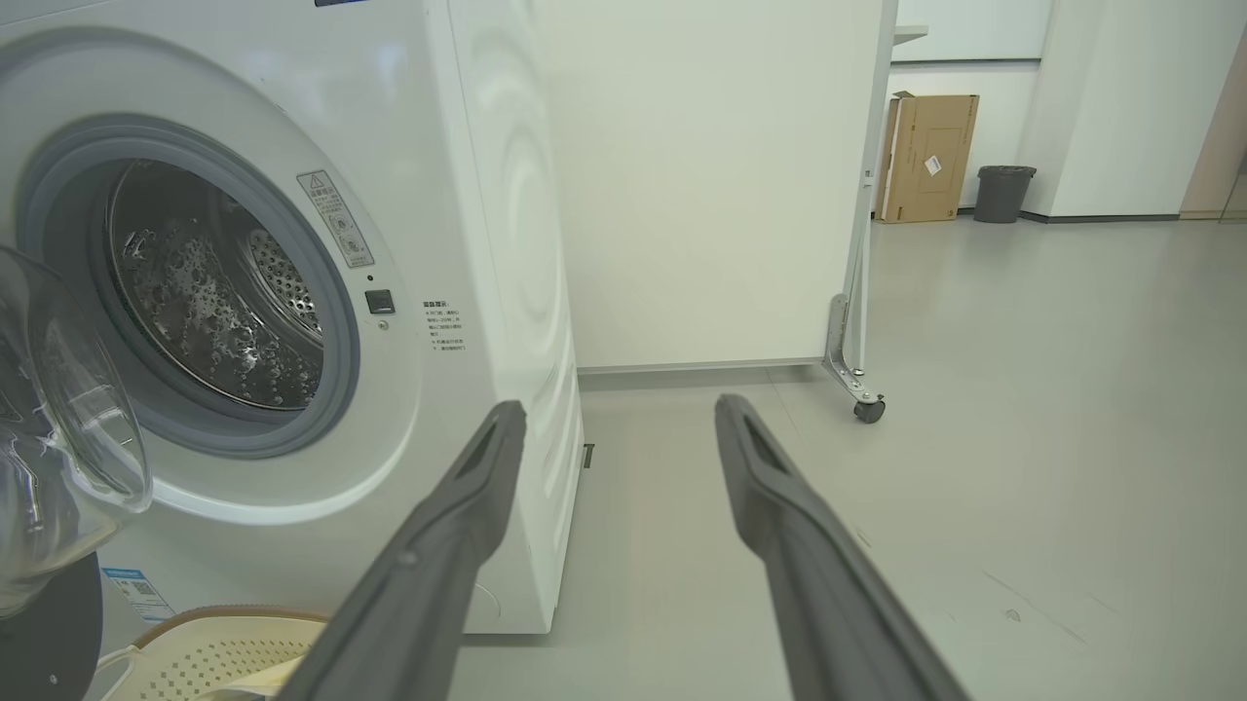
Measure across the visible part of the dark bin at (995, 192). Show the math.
Actual size ≈ 24.0 cm
Edge pixels: (978, 191), (1024, 196)
Size in the image = sqrt((1024 - 978)^2 + (196 - 191)^2) = 46 px
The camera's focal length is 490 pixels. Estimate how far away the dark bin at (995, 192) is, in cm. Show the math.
Distance = focal length * actual size / size in the image = 490 * 24.0 / 46 = 255.7 cm
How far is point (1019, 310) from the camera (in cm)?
146.6
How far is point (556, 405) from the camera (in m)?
0.677
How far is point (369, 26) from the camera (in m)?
0.315
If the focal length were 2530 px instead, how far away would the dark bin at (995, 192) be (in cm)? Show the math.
Distance = focal length * actual size / size in the image = 2530 * 24.0 / 46 = 1320.0 cm
